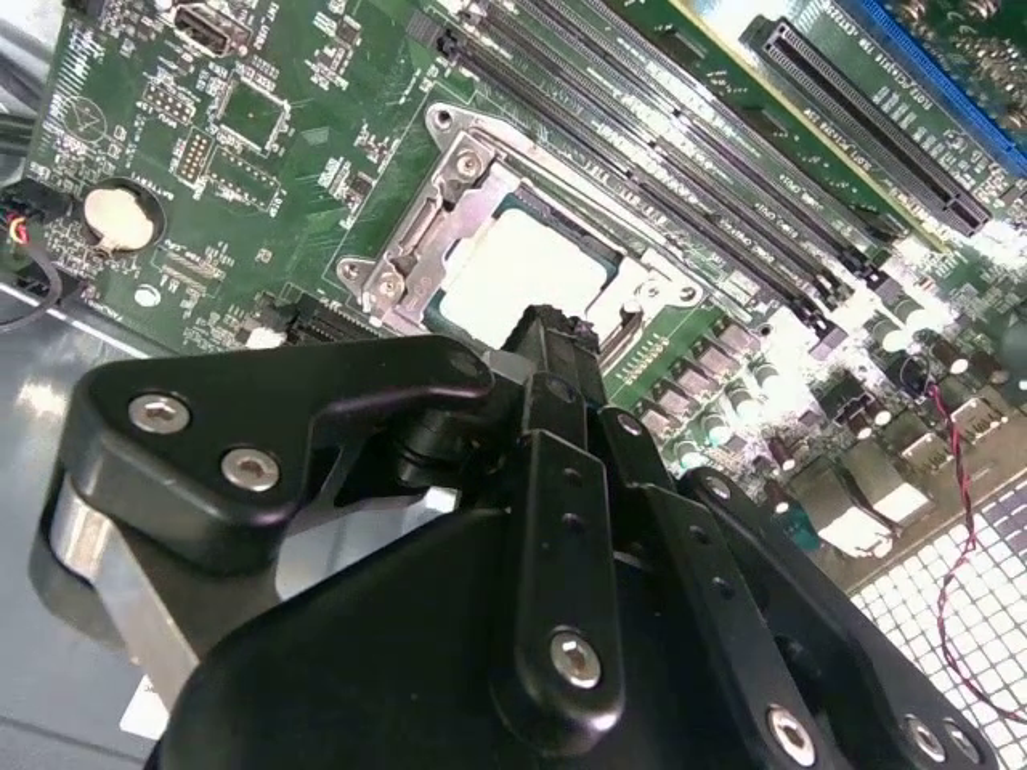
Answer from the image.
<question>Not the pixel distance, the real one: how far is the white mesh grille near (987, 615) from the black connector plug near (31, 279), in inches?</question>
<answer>12.4 inches.</answer>
